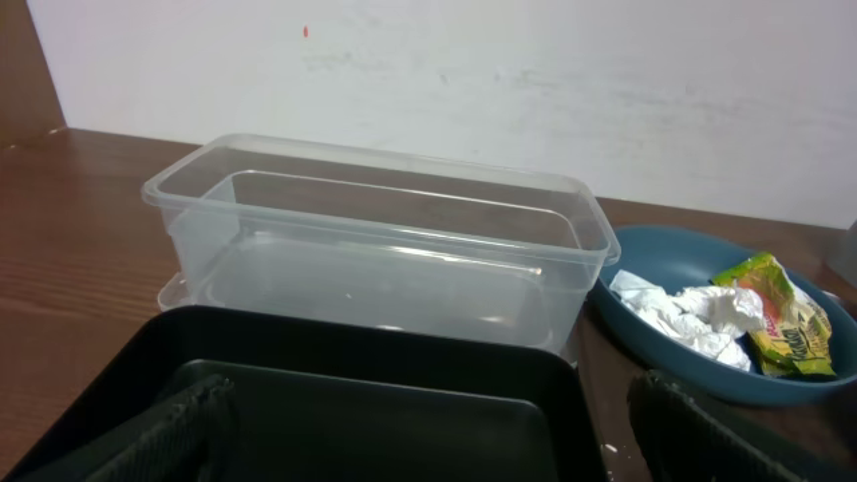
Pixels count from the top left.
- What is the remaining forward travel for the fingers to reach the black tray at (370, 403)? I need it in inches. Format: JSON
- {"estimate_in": 5.3}
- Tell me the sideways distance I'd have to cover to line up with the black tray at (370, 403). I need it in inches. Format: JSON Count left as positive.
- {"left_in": 1.6}
